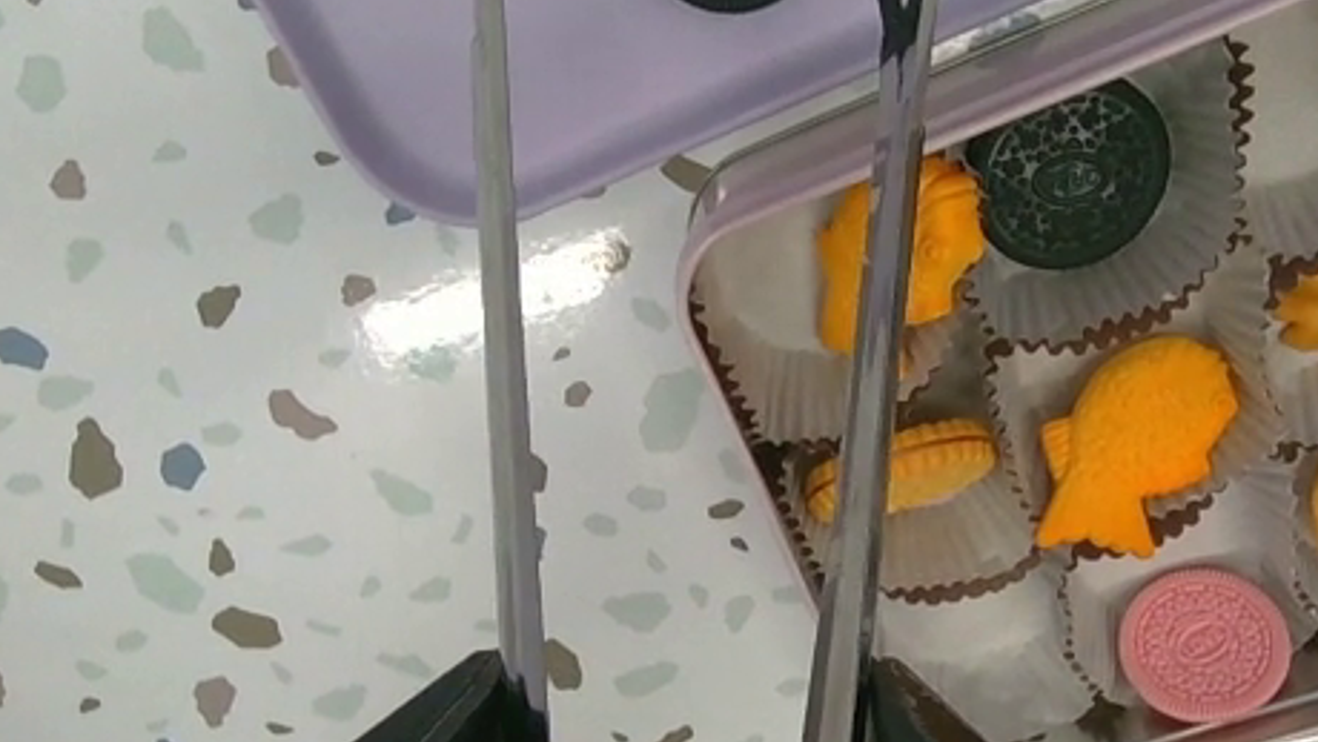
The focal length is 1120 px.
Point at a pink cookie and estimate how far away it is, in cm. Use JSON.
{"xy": [1204, 640], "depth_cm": 30.7}
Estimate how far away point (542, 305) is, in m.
0.293
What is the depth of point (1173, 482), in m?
0.276
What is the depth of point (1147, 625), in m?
0.314
